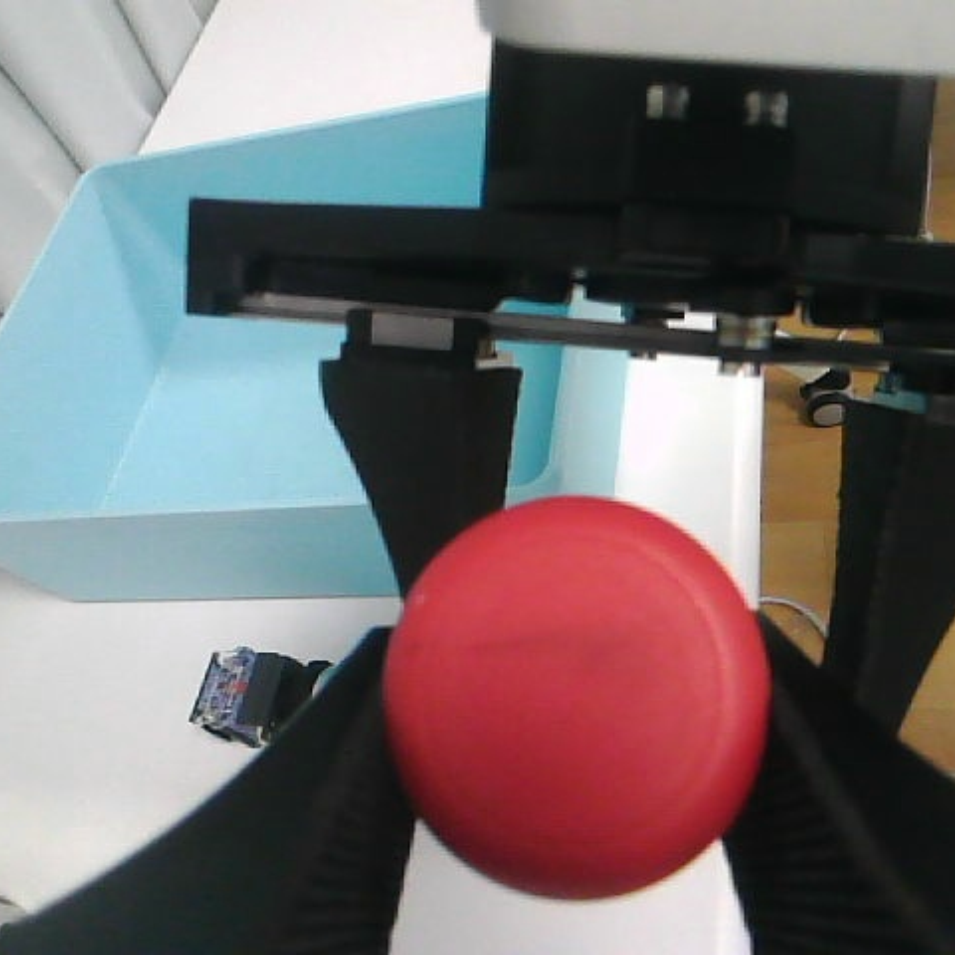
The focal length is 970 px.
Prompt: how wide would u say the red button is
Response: 1.5 inches or so.

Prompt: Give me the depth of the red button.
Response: Roughly 3.6 inches from the viewpoint.

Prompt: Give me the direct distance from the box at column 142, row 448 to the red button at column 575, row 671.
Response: Straight line: 20.8 inches.

